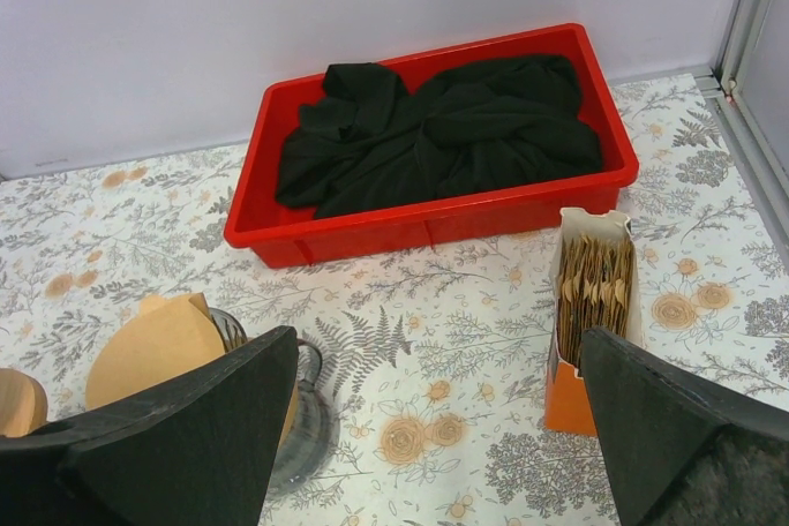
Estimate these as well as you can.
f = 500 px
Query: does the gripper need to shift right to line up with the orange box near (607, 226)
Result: yes
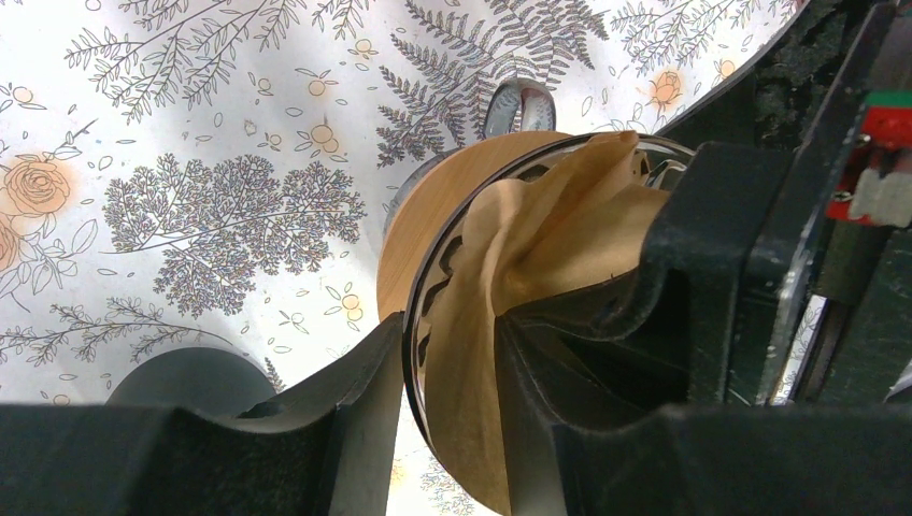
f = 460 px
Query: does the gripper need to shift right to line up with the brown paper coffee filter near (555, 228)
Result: yes
